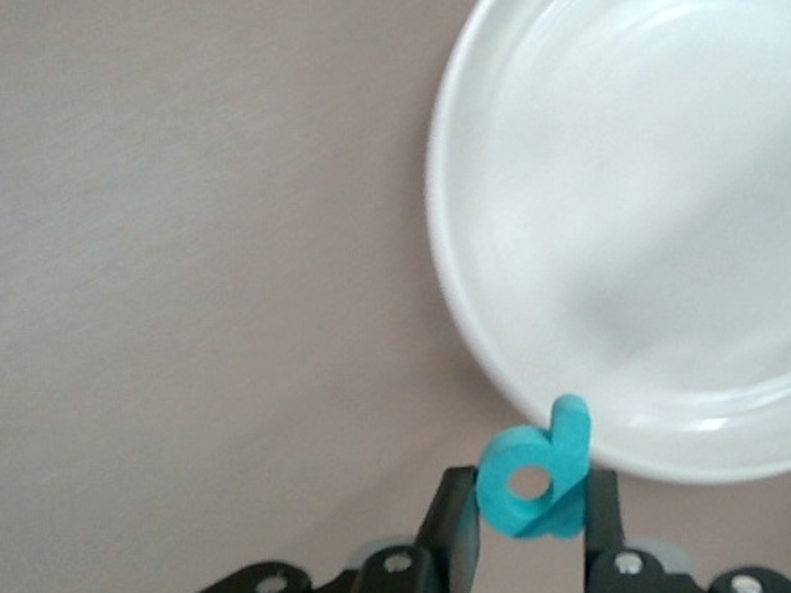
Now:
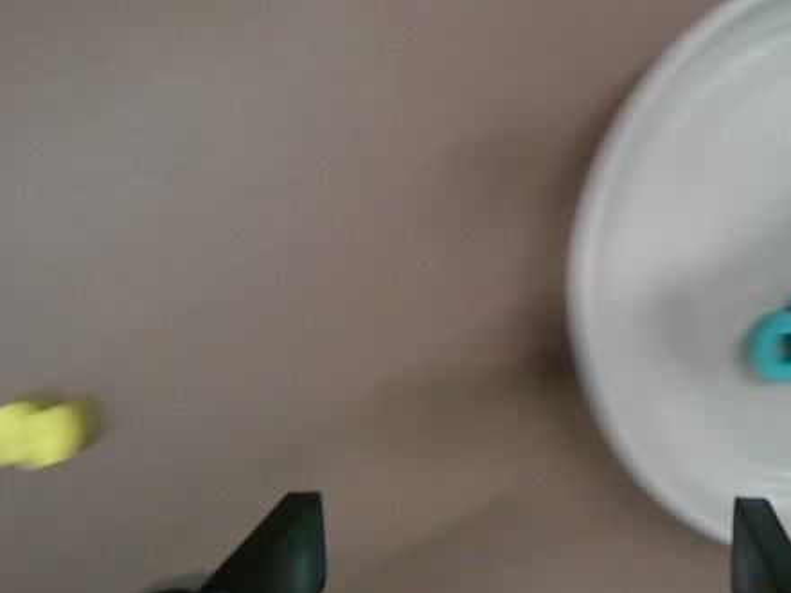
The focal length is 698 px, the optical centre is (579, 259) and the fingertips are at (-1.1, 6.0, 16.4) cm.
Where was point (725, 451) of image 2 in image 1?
[648, 386]
